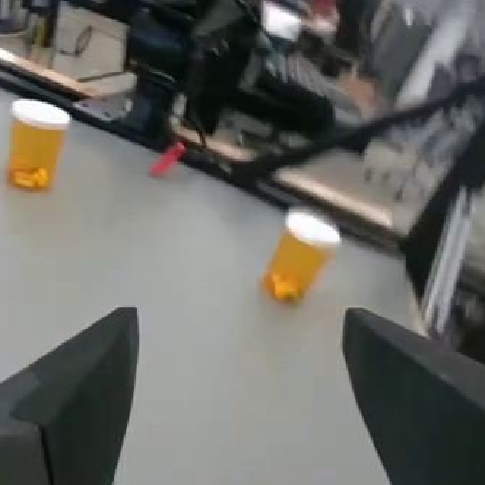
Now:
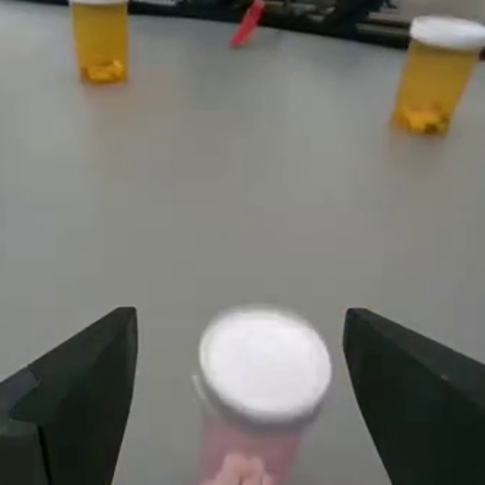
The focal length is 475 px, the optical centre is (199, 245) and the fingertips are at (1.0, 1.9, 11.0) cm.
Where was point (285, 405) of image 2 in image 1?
out of view
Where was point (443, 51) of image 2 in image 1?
[305, 245]
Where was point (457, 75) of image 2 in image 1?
[313, 265]
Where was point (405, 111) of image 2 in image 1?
[273, 277]
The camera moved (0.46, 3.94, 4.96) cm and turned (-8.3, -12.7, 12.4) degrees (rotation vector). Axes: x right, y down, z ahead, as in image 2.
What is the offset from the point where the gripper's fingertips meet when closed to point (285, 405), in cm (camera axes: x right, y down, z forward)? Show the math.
In image 1: out of view, so can't triangulate
Estimated depth ≈ 9.5 cm
Right of the camera = (x − centre x) × depth / focal length = (285 − 199) × 9.5 / 475 = 1.7 cm
Down from the camera = (y − centre y) × depth / focal length = (405 − 245) × 9.5 / 475 = 3.2 cm
From the fingertips = (right, down, depth) − fingertips = (1.7, 3.2, 9.5) − (1.0, 1.9, 11.0) = (0.7, 1.3, -1.5) cm
Between the fingers? yes
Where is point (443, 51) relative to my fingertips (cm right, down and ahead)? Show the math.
In image 1: (305, 245)
Lens distortion: small
With the camera's turn undone = (305, 245) rotated by (8.3, 12.7, -12.4) degrees = (415, 136)
Parallax in y = 136 − 51 = 85 px
Pixels from centre = 136 − 245 = -109 px
Depth = (focal length × move down − pixels from centre × move ahead) / parallax = (475 × 3.94 − (-109) × 4.96) / 85 = (1871.5 − (-540.64)) / 85 = 2412.14 / 85 = 28.4 cm
Right of the camera ≈ 14.7 cm
Down from the camera ≈ -11.7 cm
From the fingertips = (right, down, depth) − fingertips = (14.7, -11.7, 28.4) − (1.0, 1.9, 11.0) = (13.7, -13.6, 17.4) cm
Between the fingers? no
